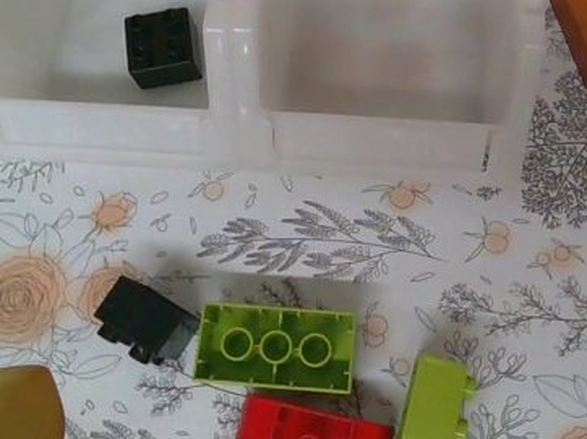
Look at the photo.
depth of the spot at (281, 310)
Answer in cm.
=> 26.8 centimeters
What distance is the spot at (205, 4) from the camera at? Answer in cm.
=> 33.4 centimeters
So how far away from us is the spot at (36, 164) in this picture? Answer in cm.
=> 32.4 centimeters
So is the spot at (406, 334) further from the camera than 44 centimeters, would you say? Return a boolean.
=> false
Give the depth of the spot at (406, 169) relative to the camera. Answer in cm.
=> 26.6 centimeters
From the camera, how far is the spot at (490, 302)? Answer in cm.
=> 28.0 centimeters
